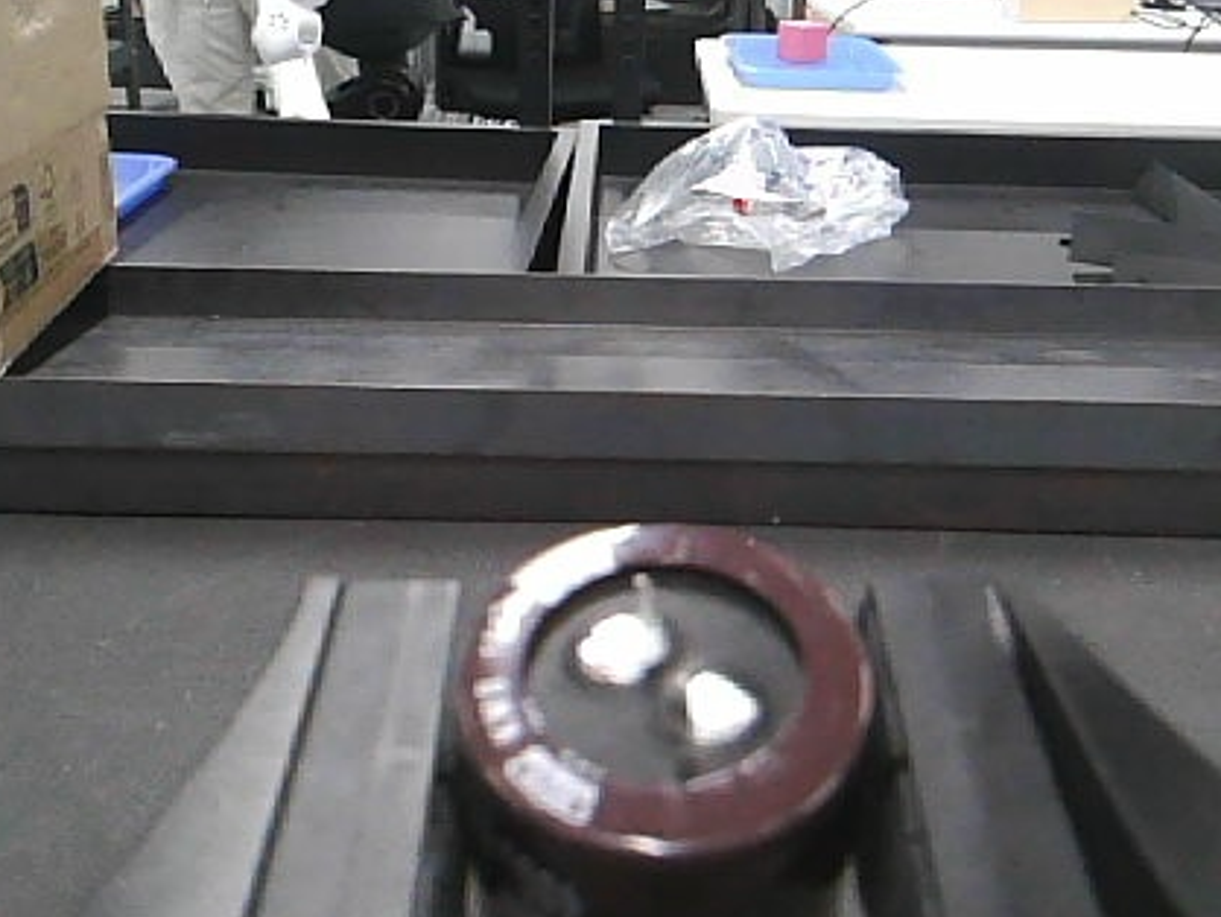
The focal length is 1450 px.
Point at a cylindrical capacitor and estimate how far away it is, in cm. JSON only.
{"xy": [667, 687], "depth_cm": 9.1}
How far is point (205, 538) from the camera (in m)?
0.73
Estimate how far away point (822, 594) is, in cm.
10.0
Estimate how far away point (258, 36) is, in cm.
200.8
